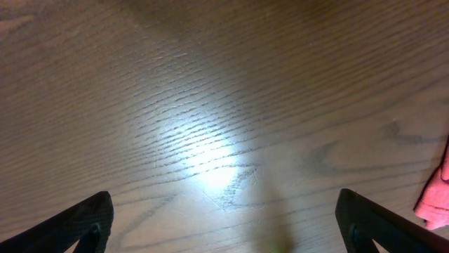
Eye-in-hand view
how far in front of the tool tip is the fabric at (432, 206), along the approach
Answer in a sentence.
Moving straight along its axis, the tool tip reaches the level of the fabric at (432, 206) after 0.113 m.
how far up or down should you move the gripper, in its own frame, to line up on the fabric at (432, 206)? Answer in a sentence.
The TCP, moving up or down in the tool frame to center on the fabric at (432, 206), needs to go 0.107 m down.
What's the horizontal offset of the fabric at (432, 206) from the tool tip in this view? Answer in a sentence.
The TCP must translate sideways to align with the fabric at (432, 206), by 0.223 m to the right.
